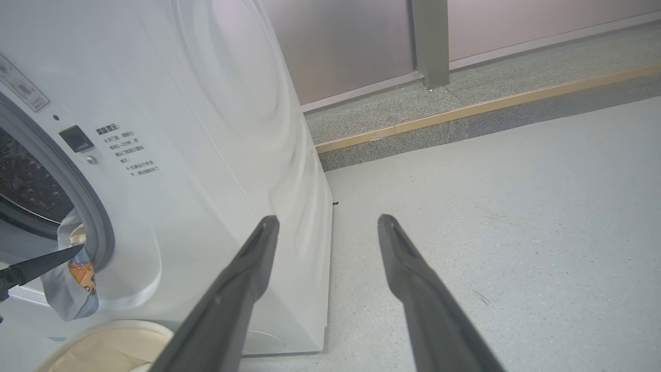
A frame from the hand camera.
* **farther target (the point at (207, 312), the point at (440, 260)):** The point at (440, 260)
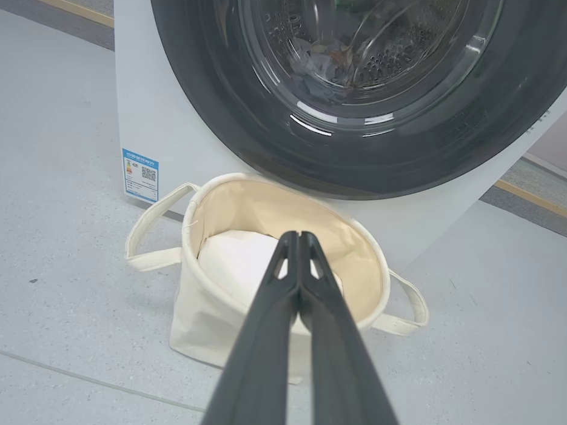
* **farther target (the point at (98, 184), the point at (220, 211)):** The point at (98, 184)
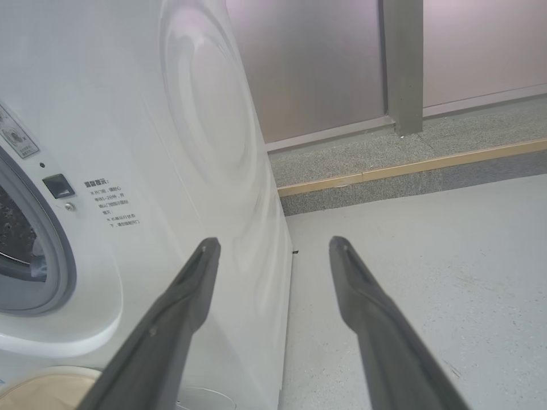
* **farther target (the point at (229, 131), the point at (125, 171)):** The point at (229, 131)
